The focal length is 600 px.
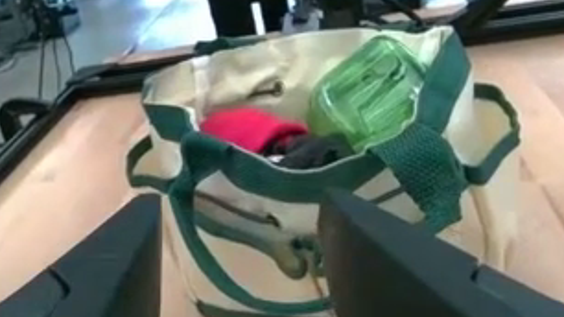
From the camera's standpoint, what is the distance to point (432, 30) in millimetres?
354

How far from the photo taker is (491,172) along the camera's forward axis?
0.307m

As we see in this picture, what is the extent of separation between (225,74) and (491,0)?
0.458m

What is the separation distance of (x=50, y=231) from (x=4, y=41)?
4.692 metres

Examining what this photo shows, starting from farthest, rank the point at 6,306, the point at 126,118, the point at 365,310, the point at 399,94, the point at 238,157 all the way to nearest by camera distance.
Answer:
the point at 126,118 → the point at 399,94 → the point at 238,157 → the point at 365,310 → the point at 6,306

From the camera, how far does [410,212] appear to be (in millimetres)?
265

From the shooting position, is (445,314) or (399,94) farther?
(399,94)

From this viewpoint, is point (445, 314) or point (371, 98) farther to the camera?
point (371, 98)

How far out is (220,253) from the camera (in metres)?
0.296

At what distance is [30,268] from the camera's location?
0.454 metres

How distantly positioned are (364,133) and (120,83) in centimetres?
54.0

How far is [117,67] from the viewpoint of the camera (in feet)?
2.668

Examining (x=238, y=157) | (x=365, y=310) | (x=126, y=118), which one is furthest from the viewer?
(x=126, y=118)

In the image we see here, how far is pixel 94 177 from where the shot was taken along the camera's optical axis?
577 mm

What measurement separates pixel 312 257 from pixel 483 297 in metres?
0.215

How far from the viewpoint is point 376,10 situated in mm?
792

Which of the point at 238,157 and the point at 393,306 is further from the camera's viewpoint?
the point at 238,157

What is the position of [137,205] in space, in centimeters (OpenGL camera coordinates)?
(-2.4, -0.8, -9.7)

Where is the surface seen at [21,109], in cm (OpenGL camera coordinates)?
(-33.1, 6.1, -71.5)

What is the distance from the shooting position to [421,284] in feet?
0.244

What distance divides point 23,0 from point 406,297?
528.1 centimetres

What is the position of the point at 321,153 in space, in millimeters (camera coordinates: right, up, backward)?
(16, 2, -273)

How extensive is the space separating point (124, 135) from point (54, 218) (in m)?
0.159
